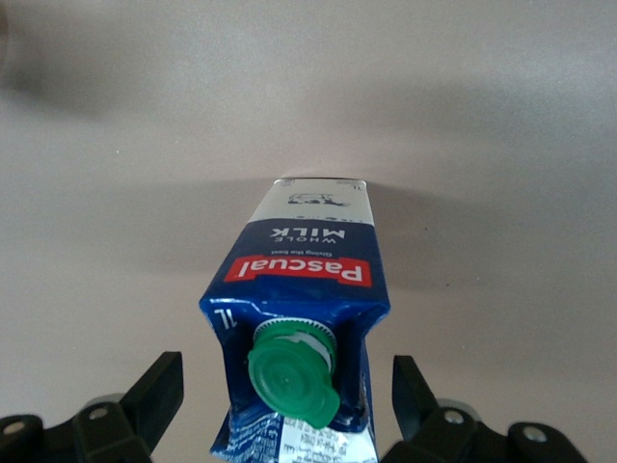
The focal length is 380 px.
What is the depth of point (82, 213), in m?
0.33
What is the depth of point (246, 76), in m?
0.28
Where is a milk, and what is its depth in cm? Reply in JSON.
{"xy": [309, 240], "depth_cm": 16.8}
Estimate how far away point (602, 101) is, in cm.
26.9
